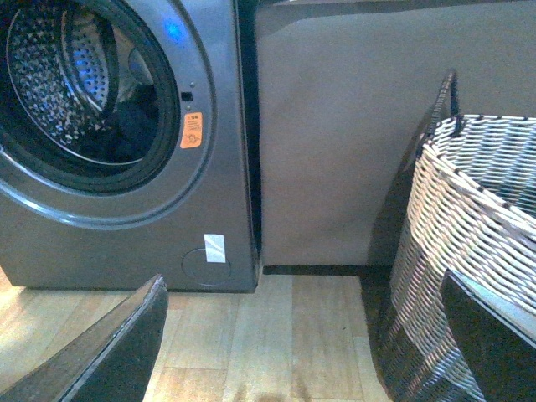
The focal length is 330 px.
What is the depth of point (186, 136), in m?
0.58
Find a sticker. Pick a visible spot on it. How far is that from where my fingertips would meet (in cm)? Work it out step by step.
Where the fingertips would meet: pixel (294, 279), depth ≈ 10.0 cm
Sticker: pixel (193, 133), depth ≈ 57.9 cm
Ahead = object depth - fingertip depth = 57.9 - 10.0 = 47.9 cm
Right of the fingertips ≈ -13.9 cm
Down from the fingertips ≈ -14.7 cm
Total distance = √(ahead² + right² + down²) = √(47.9² + (-13.9)² + (-14.7)²) = 52.0 cm
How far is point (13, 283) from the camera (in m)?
0.81
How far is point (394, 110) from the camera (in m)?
0.53
